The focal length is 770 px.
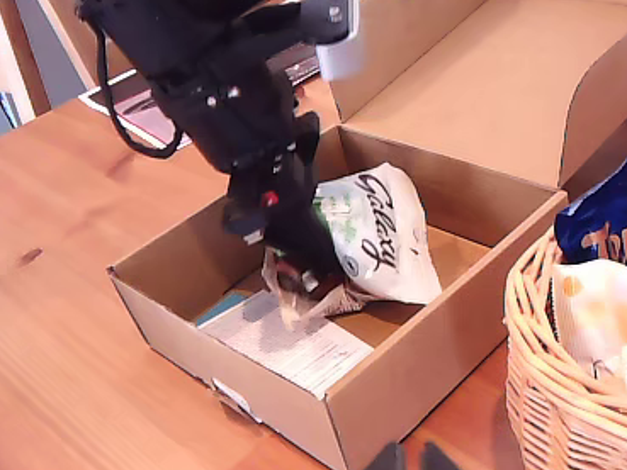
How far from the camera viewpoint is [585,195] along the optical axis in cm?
31.2

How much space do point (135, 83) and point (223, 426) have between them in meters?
0.541

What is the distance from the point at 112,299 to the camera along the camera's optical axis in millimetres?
570

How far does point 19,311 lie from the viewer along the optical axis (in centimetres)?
58.5

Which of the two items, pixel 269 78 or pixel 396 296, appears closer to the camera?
pixel 269 78

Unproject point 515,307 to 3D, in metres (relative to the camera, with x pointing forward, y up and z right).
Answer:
(0.300, -0.029, 0.081)

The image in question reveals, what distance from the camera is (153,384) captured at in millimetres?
484

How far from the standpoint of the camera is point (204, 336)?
41.8cm

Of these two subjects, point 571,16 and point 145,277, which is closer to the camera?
point 145,277

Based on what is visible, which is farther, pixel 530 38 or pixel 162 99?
pixel 530 38

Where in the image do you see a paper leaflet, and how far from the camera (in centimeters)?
(282, 340), 48.4 centimeters

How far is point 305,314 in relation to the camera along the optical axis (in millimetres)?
486

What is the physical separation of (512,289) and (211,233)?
25.5cm

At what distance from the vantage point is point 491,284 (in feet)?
1.337

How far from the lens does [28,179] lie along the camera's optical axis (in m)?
0.761

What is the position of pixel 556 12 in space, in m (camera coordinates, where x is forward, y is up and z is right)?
(0.578, 0.166, 0.182)

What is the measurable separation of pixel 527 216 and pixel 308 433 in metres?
0.195
